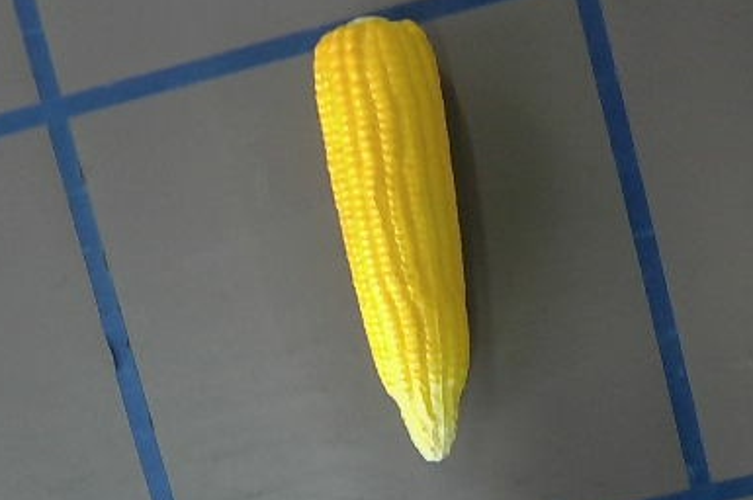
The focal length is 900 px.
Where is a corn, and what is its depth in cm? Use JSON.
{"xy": [378, 88], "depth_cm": 36.0}
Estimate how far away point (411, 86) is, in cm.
36.1
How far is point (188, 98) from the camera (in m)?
0.399
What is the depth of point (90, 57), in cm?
39.8
